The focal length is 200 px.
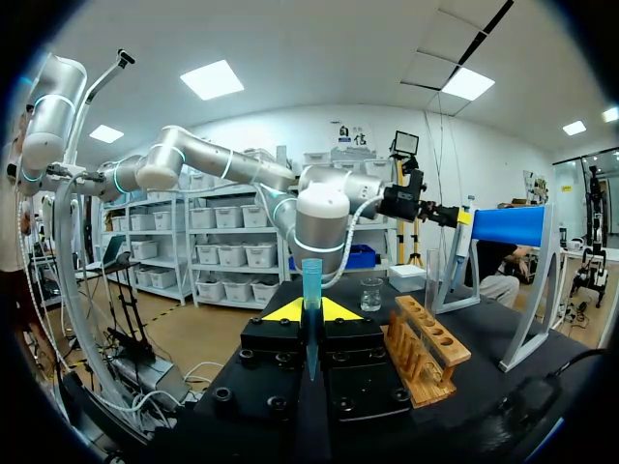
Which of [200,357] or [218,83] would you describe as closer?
[200,357]

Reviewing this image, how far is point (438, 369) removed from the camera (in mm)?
215

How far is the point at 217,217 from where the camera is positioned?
83.20 inches

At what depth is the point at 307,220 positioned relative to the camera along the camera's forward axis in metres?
0.35

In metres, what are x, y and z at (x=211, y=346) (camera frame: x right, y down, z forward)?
(-0.857, 1.010, 1.334)

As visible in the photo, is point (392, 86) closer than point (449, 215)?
No

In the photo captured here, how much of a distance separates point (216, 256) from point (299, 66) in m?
2.32

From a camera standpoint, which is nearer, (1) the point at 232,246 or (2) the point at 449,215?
(2) the point at 449,215

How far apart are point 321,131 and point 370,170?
100.3 cm

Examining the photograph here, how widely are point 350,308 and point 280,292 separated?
0.28 metres

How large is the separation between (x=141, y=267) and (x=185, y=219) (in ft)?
4.38

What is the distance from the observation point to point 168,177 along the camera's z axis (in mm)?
444

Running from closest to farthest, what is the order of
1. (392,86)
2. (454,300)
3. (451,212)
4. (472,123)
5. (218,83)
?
(451,212), (454,300), (218,83), (392,86), (472,123)

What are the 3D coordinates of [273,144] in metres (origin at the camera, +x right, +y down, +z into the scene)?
(-0.543, -1.097, 2.555)

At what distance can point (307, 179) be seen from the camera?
1.490 feet

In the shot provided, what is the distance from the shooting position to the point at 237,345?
1.40m

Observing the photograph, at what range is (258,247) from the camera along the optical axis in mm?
2013

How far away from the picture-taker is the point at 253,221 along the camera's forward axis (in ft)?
6.76

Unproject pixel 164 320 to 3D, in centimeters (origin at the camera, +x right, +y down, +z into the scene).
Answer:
(-162.0, 102.8, 160.4)

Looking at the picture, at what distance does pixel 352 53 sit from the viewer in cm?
146.5

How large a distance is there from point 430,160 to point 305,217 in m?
2.76

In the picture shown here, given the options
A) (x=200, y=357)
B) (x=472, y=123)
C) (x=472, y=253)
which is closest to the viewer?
(x=472, y=253)

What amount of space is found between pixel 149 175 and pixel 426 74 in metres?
2.65
